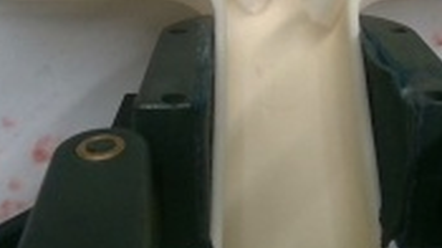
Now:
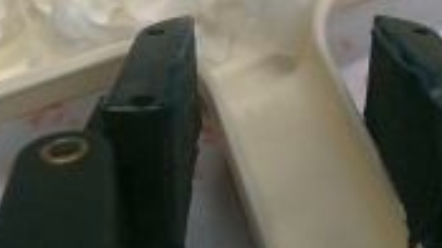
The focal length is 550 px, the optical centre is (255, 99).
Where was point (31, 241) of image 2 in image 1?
on the gripper
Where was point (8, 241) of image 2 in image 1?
on the gripper
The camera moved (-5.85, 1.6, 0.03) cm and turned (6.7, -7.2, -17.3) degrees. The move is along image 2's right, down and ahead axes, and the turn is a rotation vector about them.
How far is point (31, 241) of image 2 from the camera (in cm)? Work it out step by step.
Same point in image 1: it moves with the camera, so can't triangulate
Depth by eye ≈ 5.9 cm
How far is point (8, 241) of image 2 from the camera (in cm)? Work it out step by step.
Same point in image 1: it moves with the camera, so can't triangulate
Depth by eye ≈ 5.9 cm
